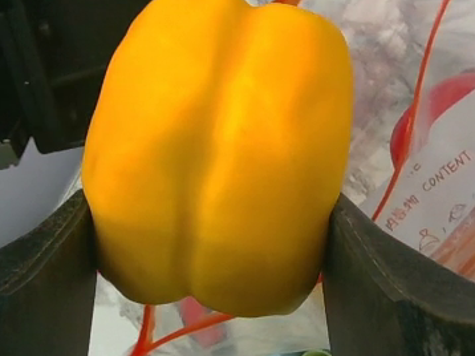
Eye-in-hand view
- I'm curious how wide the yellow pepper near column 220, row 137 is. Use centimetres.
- 5.9 centimetres
